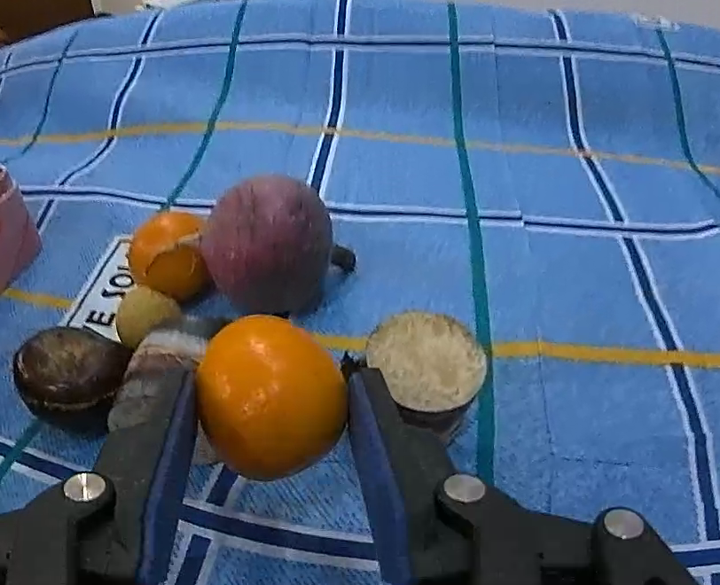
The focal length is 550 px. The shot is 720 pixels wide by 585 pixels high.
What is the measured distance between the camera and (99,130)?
0.340m

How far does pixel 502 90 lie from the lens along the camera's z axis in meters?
0.320

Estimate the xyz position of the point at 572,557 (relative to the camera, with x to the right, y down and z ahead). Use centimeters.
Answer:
(3.4, 4.1, 7.3)

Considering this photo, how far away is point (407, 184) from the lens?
0.897ft

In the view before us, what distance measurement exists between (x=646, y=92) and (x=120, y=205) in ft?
1.087

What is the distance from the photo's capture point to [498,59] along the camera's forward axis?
0.320 metres

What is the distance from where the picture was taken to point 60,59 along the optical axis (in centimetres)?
36.9

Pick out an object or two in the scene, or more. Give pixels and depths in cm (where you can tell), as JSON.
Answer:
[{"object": "purple round fruit", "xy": [270, 244], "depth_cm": 18.5}, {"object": "brown passion fruit", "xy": [70, 370], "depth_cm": 15.9}, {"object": "small yellowish fruit", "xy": [149, 313]}]

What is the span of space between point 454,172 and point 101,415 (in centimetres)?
20.9

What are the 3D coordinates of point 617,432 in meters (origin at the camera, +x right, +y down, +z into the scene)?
(0.086, 0.047, 0.161)

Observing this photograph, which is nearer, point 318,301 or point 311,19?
point 318,301

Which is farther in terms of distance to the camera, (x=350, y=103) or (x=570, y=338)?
(x=350, y=103)

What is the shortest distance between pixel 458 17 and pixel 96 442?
33.2 cm

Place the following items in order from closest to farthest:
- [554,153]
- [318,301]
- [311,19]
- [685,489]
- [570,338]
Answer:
[685,489] < [570,338] < [318,301] < [554,153] < [311,19]

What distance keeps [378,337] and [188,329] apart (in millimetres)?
57

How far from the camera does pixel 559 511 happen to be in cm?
14.3

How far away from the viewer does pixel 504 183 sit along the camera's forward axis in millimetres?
271

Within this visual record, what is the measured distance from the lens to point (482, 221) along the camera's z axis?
24.7 centimetres
